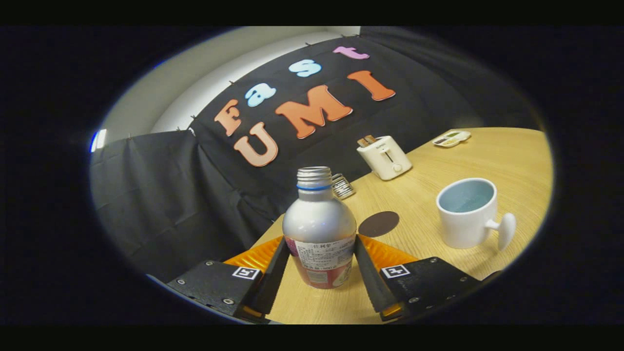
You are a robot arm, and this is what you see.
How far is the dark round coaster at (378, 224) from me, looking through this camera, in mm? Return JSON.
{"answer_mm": 281}
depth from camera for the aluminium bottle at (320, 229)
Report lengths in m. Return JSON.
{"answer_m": 0.108}
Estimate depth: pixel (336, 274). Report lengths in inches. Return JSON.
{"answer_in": 4.8}
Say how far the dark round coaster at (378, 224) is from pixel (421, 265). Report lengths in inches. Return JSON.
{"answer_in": 9.0}
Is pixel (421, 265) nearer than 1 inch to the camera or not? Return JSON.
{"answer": false}
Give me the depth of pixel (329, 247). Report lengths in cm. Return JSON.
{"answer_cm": 11.0}
